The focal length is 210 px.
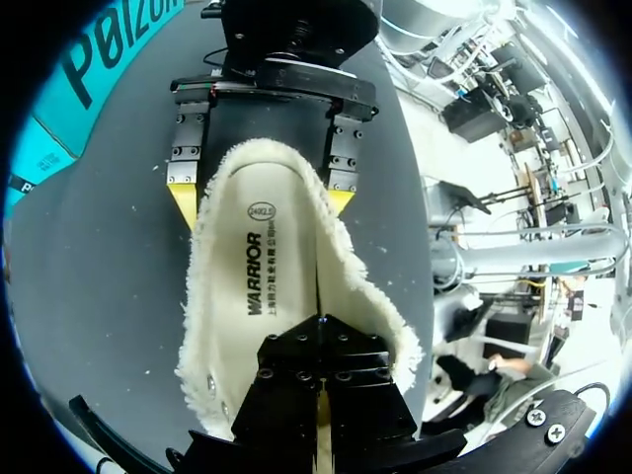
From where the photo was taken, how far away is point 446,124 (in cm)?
153.1

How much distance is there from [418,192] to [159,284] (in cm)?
27.1

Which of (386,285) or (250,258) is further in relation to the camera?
(386,285)

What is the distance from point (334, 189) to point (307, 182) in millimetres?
23

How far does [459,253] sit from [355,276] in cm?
94.9

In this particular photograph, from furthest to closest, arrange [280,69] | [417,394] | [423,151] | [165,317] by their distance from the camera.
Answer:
[423,151], [417,394], [165,317], [280,69]

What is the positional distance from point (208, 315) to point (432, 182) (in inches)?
40.10

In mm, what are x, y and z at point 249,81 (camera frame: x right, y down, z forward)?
(-42, -94, 89)

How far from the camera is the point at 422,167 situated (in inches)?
51.81

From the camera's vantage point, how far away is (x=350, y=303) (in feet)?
0.319

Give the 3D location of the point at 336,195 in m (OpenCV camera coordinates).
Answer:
(0.009, -0.031, 0.134)

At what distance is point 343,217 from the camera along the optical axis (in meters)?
0.177

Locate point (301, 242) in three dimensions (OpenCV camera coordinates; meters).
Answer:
(-0.012, 0.000, 0.126)

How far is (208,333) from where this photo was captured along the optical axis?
96 millimetres

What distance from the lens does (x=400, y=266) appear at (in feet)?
0.648

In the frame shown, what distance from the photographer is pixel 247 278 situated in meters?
0.115

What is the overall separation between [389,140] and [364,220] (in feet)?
0.368

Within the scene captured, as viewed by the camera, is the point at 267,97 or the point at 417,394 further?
the point at 417,394

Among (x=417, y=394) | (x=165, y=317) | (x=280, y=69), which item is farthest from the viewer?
(x=417, y=394)

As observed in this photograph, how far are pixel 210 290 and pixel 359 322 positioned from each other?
0.270 feet

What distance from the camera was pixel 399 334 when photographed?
0.076 m

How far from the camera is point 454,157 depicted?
1.568 meters
